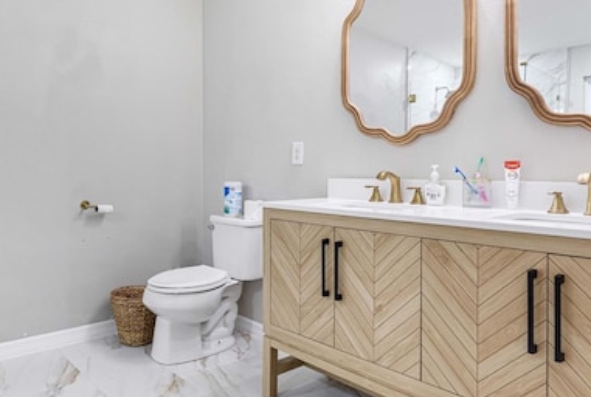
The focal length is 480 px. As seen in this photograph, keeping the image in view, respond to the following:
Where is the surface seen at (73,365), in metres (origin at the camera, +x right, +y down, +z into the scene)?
(-1.11, 0.83, 2.28)

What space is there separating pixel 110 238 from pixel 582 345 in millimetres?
2298

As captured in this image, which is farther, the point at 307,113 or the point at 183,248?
the point at 183,248

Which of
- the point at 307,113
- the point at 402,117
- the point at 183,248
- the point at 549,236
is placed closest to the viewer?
the point at 549,236

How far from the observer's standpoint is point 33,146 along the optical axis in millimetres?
2378

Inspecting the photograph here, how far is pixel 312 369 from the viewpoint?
7.85 ft

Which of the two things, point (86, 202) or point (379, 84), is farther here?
point (86, 202)

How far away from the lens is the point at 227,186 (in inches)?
109

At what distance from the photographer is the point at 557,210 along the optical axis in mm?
1693

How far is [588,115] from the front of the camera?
1.67m

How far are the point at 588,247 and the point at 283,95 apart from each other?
1.70 metres

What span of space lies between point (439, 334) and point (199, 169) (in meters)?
2.04

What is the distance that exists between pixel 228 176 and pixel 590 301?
208 cm

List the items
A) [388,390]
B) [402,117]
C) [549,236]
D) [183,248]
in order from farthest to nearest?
[183,248] → [402,117] → [388,390] → [549,236]

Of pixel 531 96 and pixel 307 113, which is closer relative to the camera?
pixel 531 96

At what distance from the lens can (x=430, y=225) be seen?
5.04 feet

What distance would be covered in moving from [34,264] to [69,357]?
52 cm

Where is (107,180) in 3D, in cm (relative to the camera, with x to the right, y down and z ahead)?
(-111, -11, 269)

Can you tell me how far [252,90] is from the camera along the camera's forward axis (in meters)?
2.78

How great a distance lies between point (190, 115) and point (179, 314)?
138cm

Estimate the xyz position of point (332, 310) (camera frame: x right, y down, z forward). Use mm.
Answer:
(127, 413, 1825)

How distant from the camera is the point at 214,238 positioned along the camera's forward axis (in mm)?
2678

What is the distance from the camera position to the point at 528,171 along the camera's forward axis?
1.81 metres
